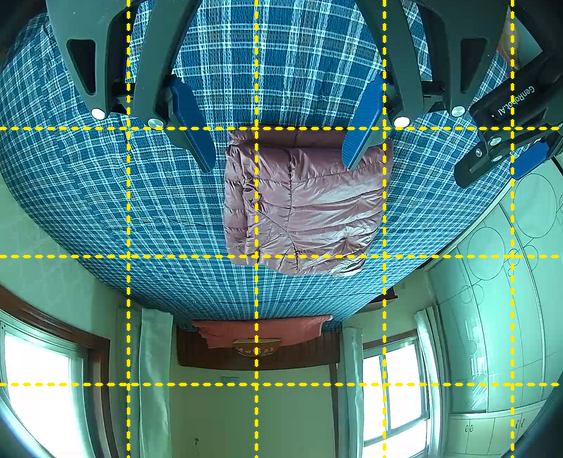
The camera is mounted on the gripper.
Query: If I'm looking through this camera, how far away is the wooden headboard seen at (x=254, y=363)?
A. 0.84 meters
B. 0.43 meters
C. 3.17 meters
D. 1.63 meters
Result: D
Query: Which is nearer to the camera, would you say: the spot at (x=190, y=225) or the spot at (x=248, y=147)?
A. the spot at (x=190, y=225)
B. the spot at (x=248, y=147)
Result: B
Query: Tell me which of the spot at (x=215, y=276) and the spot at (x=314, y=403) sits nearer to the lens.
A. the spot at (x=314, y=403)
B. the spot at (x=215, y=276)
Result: B
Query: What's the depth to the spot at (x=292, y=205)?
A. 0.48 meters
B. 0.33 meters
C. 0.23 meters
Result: B
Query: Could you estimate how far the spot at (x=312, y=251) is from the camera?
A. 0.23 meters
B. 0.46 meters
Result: B
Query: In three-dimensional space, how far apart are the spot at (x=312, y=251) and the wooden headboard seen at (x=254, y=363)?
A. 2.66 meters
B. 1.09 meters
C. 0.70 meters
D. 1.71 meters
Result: D
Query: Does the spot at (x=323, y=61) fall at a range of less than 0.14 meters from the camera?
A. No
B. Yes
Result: A
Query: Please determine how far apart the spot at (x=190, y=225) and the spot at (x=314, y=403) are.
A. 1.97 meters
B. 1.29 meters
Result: A
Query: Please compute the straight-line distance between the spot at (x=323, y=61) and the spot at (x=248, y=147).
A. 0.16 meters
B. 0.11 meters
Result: A
